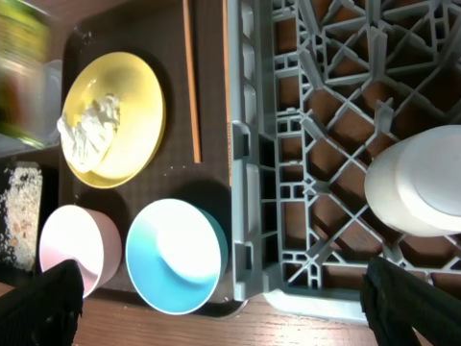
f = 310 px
### For the shortest reach from an image edge to the crumpled white tissue, should the arm enter from the right or left edge?
A) right
B) left
B)

### Which side, left or right, should the arm veer to avoid clipping the upturned white bowl @ (446, 178)?
A) right
B) left
B)

